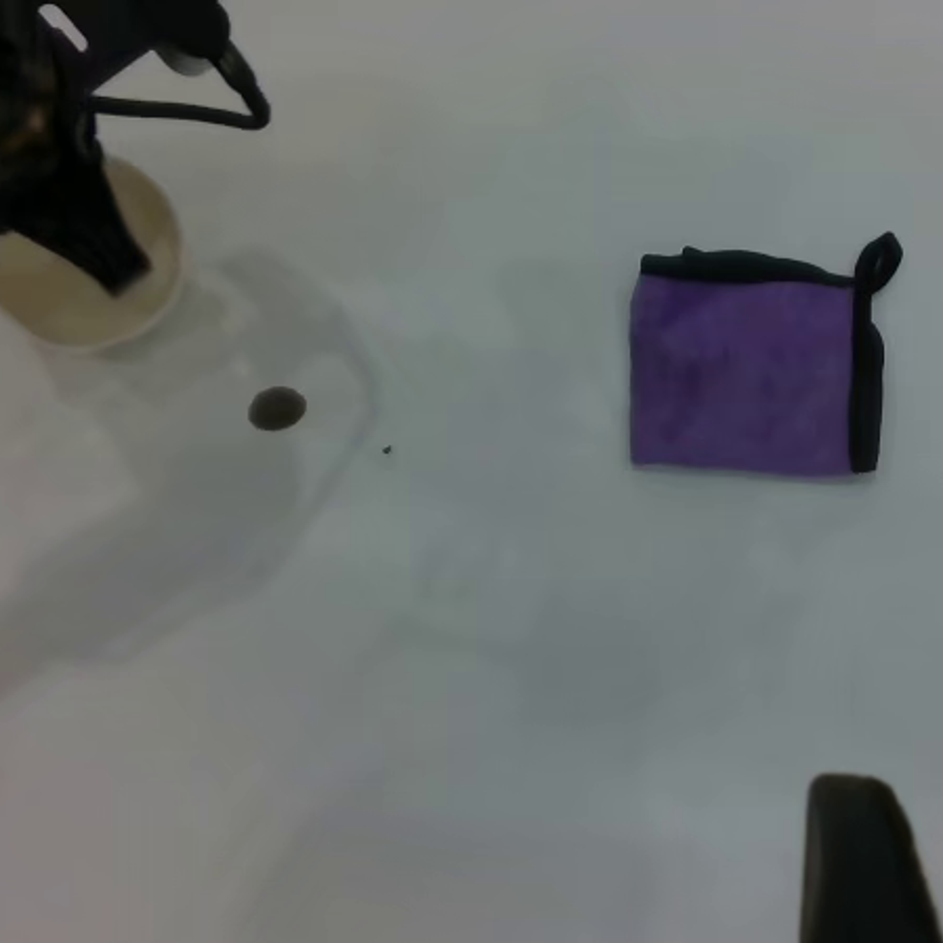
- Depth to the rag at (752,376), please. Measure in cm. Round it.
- 59 cm.
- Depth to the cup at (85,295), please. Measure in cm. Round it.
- 59 cm.
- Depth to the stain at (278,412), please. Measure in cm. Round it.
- 60 cm.
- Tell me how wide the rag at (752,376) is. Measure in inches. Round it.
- 5 in.
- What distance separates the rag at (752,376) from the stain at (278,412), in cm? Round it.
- 22 cm.
